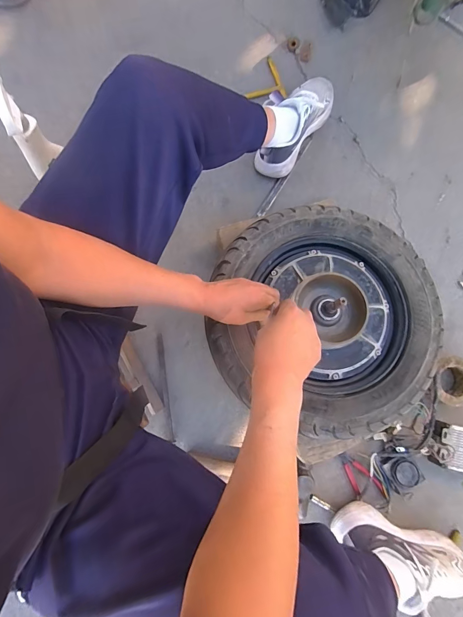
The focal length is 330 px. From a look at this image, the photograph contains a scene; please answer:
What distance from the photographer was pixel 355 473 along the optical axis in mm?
711

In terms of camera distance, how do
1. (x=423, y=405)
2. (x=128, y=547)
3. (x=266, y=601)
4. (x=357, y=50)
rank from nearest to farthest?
(x=266, y=601) < (x=128, y=547) < (x=423, y=405) < (x=357, y=50)

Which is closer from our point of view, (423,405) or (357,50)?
(423,405)

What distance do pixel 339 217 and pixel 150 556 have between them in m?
0.545

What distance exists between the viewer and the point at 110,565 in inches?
13.28

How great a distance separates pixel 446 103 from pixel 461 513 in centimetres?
92.9

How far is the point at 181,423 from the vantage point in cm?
69.6

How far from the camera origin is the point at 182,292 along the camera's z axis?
1.489ft

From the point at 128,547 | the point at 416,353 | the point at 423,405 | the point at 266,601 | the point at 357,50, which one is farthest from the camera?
the point at 357,50

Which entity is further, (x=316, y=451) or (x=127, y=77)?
(x=316, y=451)

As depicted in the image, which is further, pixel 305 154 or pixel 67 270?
pixel 305 154

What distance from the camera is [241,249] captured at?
565 mm

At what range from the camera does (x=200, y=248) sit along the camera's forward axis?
28.37 inches

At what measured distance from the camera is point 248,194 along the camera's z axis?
0.756 meters

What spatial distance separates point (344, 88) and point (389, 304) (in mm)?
609

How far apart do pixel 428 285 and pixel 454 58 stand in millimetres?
694

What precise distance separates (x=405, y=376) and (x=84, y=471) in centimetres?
47.3

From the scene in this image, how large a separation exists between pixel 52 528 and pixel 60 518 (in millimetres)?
11

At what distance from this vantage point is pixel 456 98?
0.824 metres

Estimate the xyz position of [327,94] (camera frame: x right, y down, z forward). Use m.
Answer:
(0.219, -0.497, 0.739)

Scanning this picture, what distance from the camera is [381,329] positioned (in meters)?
0.564

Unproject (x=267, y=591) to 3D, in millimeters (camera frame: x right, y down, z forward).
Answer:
(25, 198, 251)

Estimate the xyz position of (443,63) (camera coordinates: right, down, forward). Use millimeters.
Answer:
(538, -631, 828)
